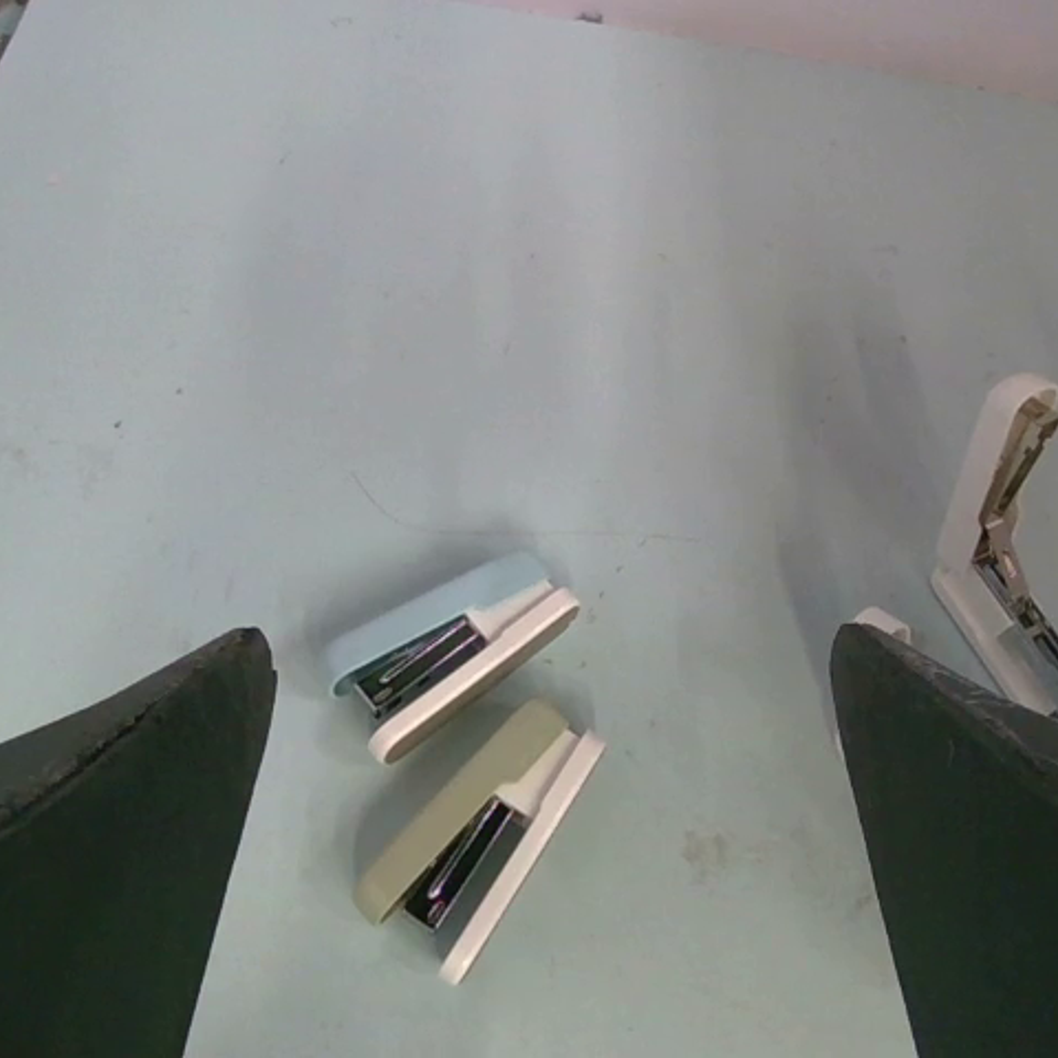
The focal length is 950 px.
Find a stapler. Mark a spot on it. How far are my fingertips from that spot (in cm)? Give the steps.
Where the fingertips would meet: pixel (550, 644), depth ≈ 14.9 cm
Stapler: pixel (446, 871), depth ≈ 34.2 cm
Ahead = object depth - fingertip depth = 34.2 - 14.9 = 19.3 cm
Right of the fingertips ≈ -4.1 cm
Down from the fingertips ≈ 10.6 cm
Distance = √(ahead² + right² + down²) = √(19.3² + (-4.1)² + 10.6²) = 22.4 cm
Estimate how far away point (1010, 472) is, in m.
0.40
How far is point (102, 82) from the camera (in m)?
0.53
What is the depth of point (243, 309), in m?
0.47
